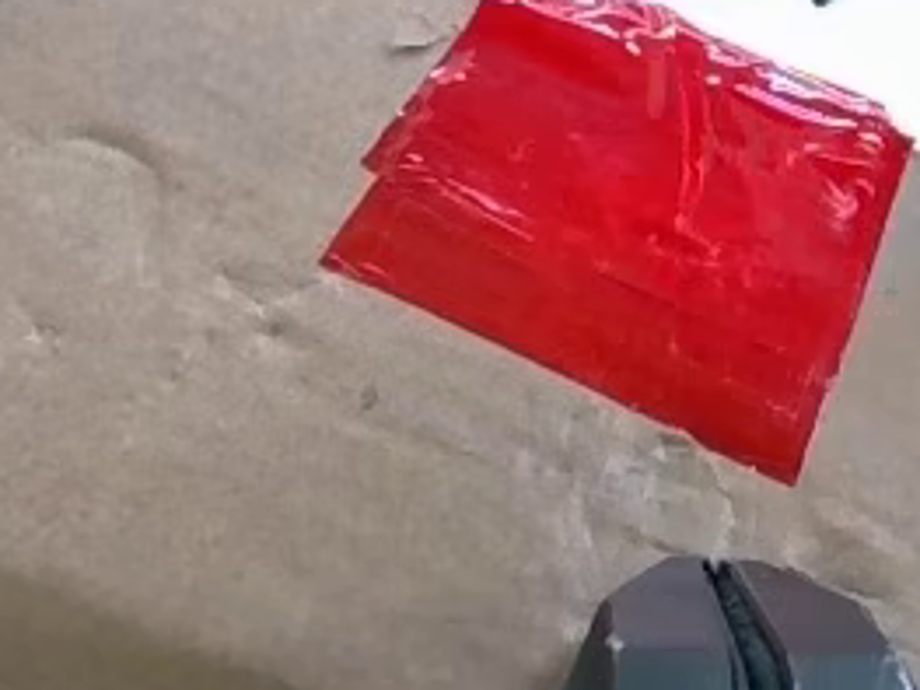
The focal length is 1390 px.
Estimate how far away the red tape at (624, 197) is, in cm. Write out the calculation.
Physical size ≈ 4.7 cm
Endpoints: (414, 99), (858, 306)
Apparent size = √((858 - 414)² + (306 - 99)²) = 490 px
Depth = focal length · physical size / apparent size = 1390 · 4.7 / 490 = 13.3 cm
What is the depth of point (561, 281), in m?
0.116
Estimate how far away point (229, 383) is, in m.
0.115
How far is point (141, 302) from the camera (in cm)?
11.6
